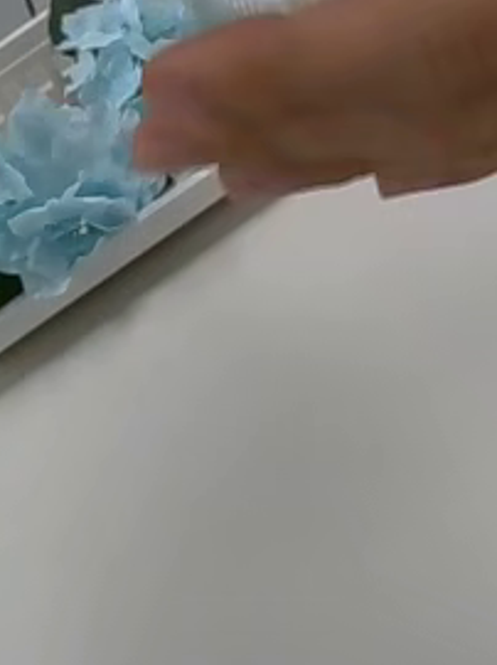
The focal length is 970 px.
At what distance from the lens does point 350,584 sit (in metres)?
0.408

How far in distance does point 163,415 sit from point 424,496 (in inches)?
6.96

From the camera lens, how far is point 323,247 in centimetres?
57.6

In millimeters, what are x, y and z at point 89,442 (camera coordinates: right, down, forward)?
(-90, 62, 563)

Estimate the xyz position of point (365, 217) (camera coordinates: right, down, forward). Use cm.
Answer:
(7.0, -6.9, 57.4)

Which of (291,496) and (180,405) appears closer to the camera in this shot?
(291,496)

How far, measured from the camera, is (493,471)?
40.9 centimetres

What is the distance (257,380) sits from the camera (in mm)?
524

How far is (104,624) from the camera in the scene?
1.519 feet

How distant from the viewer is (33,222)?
59.6 cm

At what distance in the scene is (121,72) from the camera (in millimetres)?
697

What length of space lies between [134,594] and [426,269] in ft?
0.727

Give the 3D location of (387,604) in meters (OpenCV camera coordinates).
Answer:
(0.056, 0.108, 0.393)

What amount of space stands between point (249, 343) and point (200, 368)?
3.2 cm

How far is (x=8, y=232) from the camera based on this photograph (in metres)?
0.602

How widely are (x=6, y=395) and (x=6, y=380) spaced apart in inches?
0.60

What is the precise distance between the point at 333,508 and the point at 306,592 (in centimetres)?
4.1

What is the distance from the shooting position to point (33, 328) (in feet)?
2.099

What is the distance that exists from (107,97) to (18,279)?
16.2 cm
